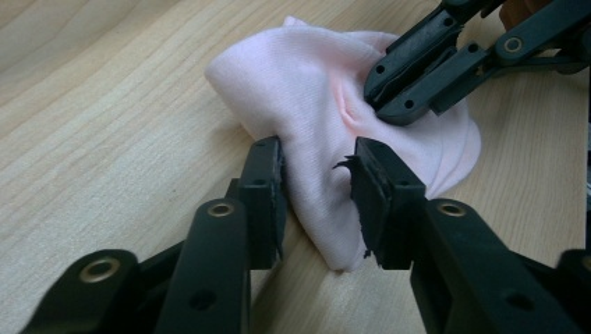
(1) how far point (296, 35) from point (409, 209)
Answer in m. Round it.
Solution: 0.06 meters
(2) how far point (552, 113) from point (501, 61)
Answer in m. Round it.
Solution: 0.11 meters
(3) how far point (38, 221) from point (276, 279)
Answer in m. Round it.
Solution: 0.07 meters
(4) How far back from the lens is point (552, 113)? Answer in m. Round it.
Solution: 0.18 meters
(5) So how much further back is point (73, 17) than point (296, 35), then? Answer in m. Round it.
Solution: 0.03 meters
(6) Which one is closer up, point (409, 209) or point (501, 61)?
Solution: Point (409, 209)
